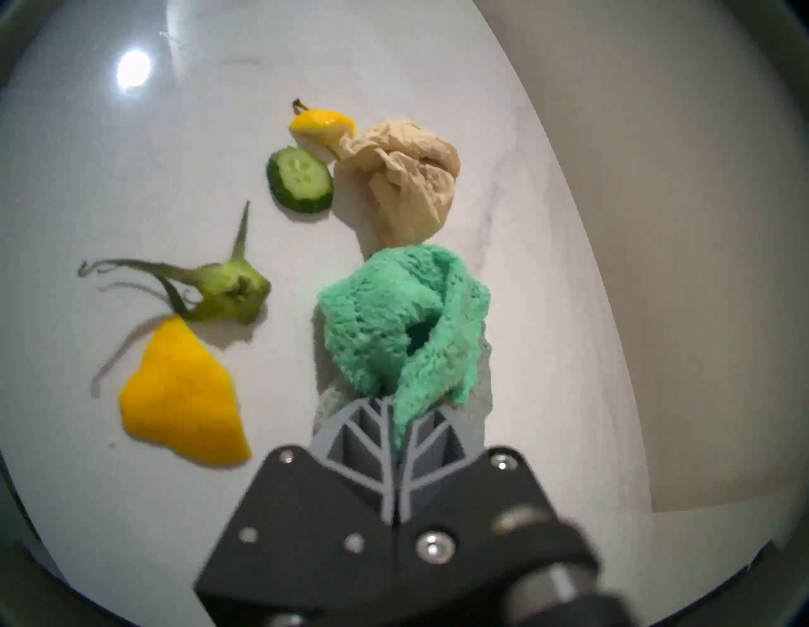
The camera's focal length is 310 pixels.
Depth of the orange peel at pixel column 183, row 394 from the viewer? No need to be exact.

About 7 cm.

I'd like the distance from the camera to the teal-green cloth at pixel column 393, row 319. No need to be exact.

About 10 cm.

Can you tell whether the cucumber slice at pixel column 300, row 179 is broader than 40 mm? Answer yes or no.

No.

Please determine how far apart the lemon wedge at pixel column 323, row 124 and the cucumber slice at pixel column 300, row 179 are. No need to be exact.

About 3 cm.

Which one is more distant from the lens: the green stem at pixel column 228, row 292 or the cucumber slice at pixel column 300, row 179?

The cucumber slice.

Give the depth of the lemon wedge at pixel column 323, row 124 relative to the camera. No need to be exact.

About 13 cm.

